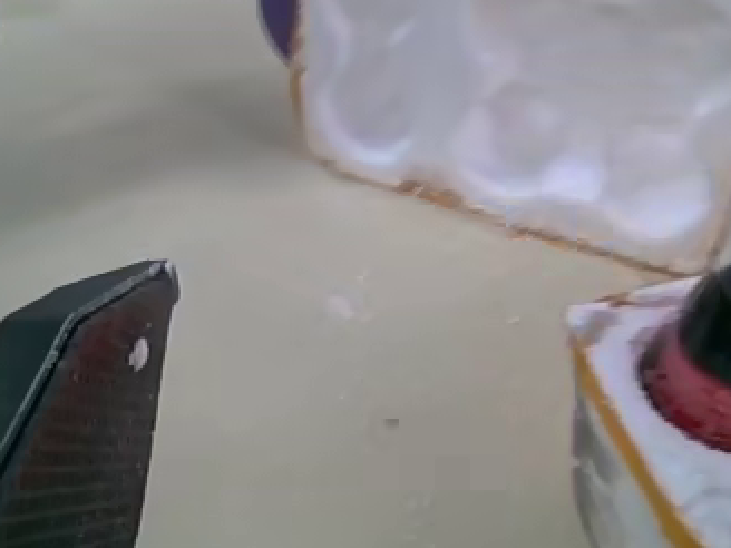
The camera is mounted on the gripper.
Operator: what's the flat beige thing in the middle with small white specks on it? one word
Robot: Surface
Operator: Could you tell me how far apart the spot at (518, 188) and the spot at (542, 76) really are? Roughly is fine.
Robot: 69 mm
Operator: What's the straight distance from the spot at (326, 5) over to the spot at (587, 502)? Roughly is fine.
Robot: 292 mm
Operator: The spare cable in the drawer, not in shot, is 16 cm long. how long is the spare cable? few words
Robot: 16 cm
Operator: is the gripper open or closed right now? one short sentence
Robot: The gripper looks open.
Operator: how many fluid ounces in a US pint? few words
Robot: 16 US fluid ounces
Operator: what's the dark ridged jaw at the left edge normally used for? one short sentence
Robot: It's used for grasping and holding objects.
